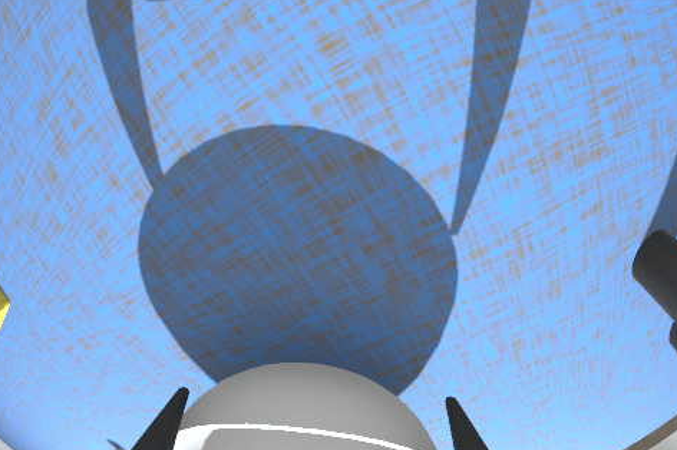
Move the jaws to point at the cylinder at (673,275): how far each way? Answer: right by 166 mm; up by 46 mm
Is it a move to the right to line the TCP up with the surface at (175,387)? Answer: no
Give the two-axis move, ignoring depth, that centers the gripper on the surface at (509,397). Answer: right by 119 mm; down by 69 mm
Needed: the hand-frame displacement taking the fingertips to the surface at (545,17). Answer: right by 83 mm; up by 136 mm; forward by 42 mm
